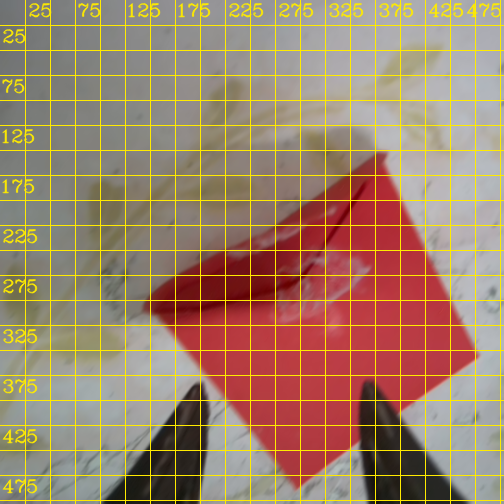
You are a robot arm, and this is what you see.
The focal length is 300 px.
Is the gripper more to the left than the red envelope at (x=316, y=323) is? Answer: yes
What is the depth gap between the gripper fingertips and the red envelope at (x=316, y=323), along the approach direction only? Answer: 40 mm
